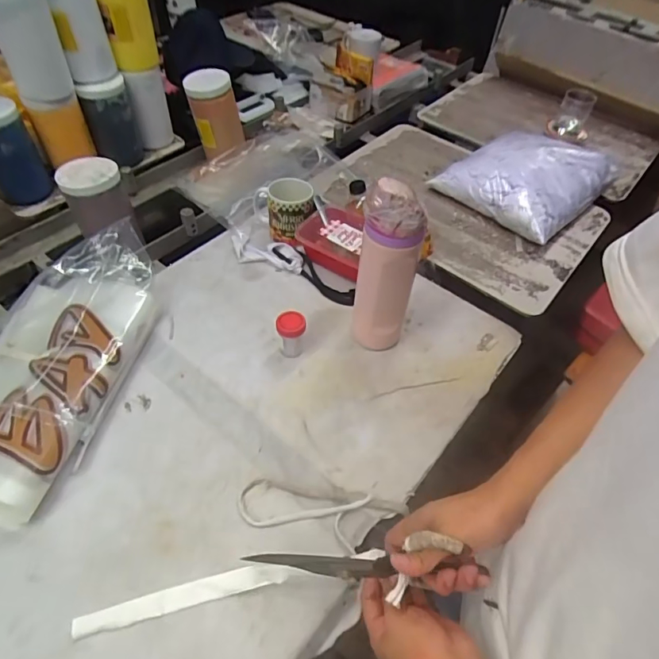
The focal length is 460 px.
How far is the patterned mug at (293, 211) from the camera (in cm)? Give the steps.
Endpoints: (292, 177), (292, 245)
Physical size: about 12.6 cm
Apparent size = 245 - 177 = 68 px
Distance = focal length * physical size / apparent size = 460 * 12.6 / 68 = 85.2 cm
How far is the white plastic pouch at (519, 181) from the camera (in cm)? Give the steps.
Endpoints: (427, 184), (612, 167)
Physical size: about 40.2 cm
Apparent size = sqrt((612 - 427)^2 + (184 - 167)^2) = 186 px
Distance = focal length * physical size / apparent size = 460 * 40.2 / 186 = 99.4 cm
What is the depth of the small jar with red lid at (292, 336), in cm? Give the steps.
Endpoints: (290, 310), (290, 357)
Physical size: about 7.2 cm
Apparent size = 357 - 310 = 47 px
Distance = focal length * physical size / apparent size = 460 * 7.2 / 47 = 70.5 cm
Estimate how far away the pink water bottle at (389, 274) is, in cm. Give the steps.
Endpoints: (398, 180), (379, 350)
Physical size: about 23.9 cm
Apparent size = sqrt((398 - 379)^2 + (350 - 180)^2) = 171 px
Distance = focal length * physical size / apparent size = 460 * 23.9 / 171 = 64.3 cm
